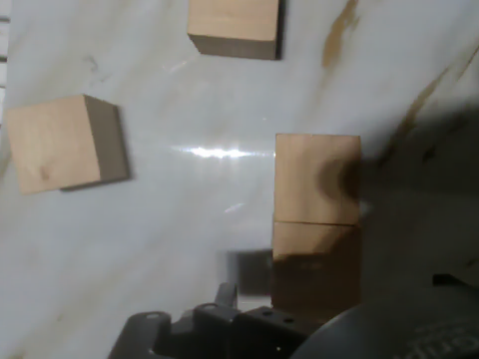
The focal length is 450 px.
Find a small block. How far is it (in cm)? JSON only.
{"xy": [316, 158], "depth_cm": 25.2}
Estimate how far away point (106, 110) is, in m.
0.285
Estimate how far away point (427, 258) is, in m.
0.300
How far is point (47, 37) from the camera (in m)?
0.306
